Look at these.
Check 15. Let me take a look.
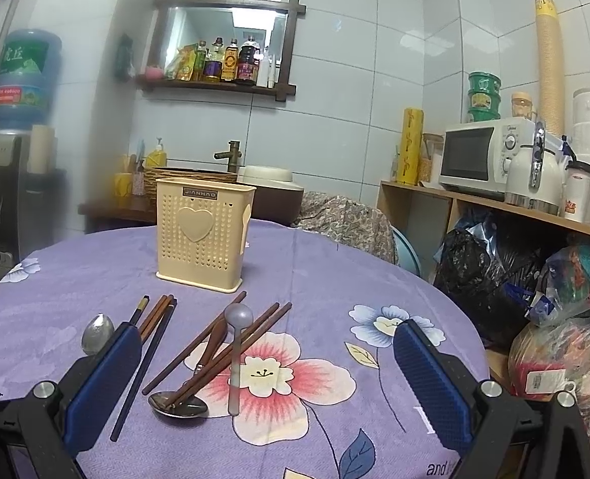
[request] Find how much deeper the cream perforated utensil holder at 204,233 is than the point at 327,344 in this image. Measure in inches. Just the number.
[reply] 3.1
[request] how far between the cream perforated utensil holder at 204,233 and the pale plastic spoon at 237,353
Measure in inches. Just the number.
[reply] 7.6
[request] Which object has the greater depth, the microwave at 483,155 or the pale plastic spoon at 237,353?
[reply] microwave
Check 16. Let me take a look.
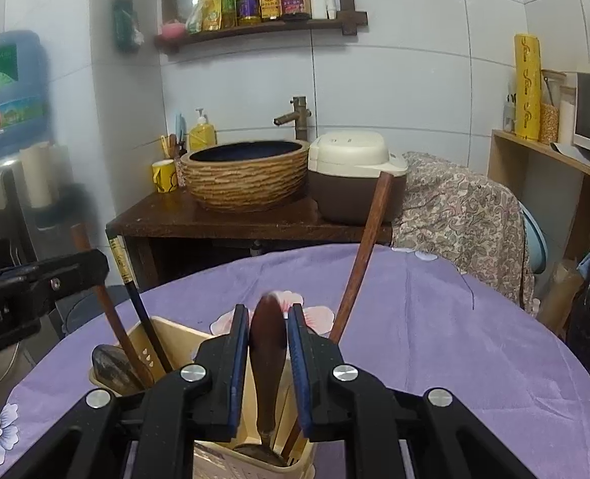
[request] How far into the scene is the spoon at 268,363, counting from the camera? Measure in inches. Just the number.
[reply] 4.5
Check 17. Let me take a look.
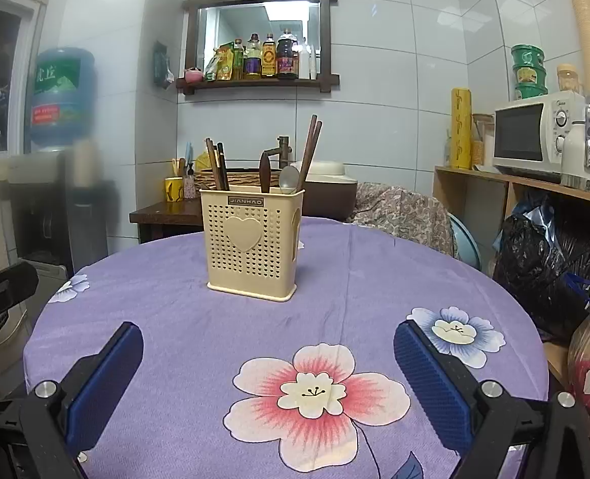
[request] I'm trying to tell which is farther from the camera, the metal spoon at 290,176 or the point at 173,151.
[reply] point at 173,151
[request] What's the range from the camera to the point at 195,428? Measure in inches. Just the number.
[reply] 8.3
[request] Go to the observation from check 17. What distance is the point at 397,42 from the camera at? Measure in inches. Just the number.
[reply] 49.5
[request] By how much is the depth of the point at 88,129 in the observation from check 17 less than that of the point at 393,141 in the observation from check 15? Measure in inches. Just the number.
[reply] 20.7
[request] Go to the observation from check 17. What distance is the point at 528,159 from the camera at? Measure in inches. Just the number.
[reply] 30.9
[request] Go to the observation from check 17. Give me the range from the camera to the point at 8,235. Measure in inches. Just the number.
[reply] 33.3
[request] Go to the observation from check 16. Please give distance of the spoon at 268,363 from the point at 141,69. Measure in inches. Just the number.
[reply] 45.2
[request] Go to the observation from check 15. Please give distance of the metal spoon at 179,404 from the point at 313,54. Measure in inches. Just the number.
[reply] 61.8
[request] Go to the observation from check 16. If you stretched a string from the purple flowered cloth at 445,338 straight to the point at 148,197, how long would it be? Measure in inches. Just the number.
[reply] 38.9
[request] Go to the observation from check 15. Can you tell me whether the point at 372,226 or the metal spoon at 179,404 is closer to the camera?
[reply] metal spoon at 179,404
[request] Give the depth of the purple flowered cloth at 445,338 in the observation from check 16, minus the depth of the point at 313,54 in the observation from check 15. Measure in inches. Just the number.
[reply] -39.1
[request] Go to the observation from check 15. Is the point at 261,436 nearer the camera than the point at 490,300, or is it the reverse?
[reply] point at 261,436
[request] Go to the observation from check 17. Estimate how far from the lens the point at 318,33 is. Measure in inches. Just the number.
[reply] 50.1
